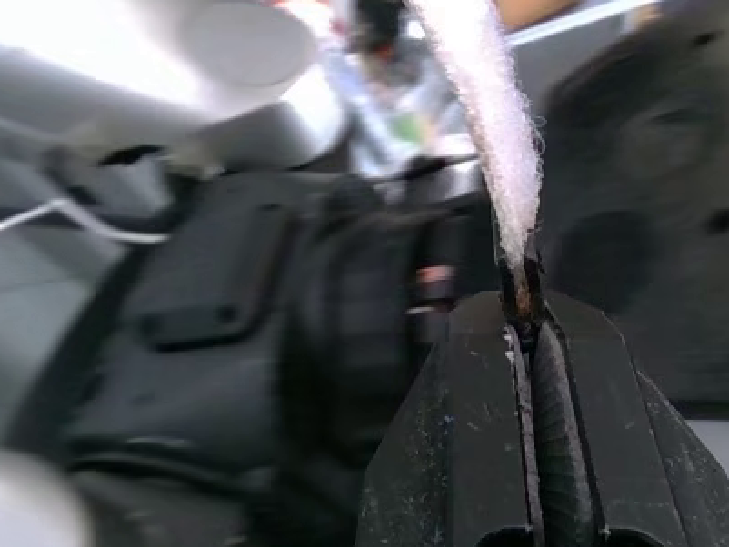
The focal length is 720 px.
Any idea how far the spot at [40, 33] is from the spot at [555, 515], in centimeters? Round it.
As the crow flies, the spot at [40, 33] to the spot at [555, 515] is 26 cm.
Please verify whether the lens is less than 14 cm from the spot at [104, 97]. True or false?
false
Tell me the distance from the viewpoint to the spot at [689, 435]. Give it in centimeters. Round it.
As far as I can tell, the spot at [689, 435] is 7 cm from the camera.
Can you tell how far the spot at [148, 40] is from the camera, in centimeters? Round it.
Looking through the camera, the spot at [148, 40] is about 27 cm away.
